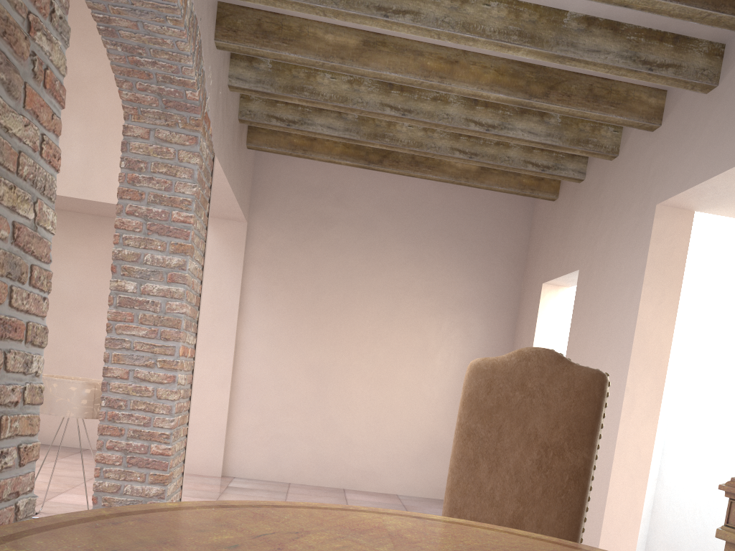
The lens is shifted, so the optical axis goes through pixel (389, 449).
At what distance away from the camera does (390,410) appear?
19.8 feet

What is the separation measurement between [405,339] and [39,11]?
4.55 metres

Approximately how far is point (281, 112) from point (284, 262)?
144 cm

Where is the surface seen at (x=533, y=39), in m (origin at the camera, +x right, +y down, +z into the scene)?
(0.68, -1.94, 3.08)

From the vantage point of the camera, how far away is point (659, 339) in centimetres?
379

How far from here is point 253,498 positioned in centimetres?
513

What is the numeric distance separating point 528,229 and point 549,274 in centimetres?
88

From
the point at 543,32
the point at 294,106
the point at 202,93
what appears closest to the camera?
the point at 543,32

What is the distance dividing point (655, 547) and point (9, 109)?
8682 mm

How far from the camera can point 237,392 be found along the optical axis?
19.2 feet

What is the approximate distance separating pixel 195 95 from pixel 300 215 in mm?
2541

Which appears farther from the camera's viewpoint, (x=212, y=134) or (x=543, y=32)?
(x=212, y=134)

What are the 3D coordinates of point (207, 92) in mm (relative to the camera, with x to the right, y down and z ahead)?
(-956, -1874, 3421)

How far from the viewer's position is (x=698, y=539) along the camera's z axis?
774 cm

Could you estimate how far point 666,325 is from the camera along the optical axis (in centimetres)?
378

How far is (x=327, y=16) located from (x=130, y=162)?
1229 millimetres

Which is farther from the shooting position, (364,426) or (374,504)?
(364,426)

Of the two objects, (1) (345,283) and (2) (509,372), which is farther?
(1) (345,283)

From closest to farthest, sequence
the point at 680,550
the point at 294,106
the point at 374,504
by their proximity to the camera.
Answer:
the point at 294,106
the point at 374,504
the point at 680,550

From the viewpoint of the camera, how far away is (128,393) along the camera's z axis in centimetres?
351

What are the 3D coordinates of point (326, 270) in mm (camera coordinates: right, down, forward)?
(-559, -1595, 5814)

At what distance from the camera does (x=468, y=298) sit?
5983mm

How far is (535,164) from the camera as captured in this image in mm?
4742
